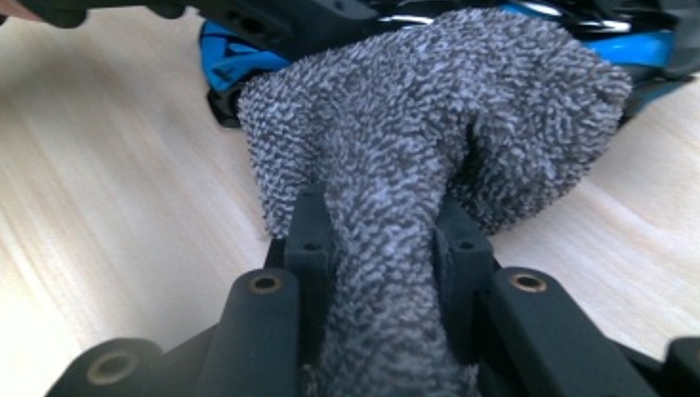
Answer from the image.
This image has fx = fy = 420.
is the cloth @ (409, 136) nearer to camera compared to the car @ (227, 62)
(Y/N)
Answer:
Y
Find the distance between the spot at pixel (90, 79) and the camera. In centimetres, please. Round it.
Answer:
Somewhere near 16 centimetres.
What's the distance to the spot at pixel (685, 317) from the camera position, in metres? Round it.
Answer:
It's 0.11 metres away.
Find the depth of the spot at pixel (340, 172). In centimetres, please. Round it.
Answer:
Roughly 8 centimetres.
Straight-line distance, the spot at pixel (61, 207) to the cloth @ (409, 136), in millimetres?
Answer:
roughly 131 millimetres
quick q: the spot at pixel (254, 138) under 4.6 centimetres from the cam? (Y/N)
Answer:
N
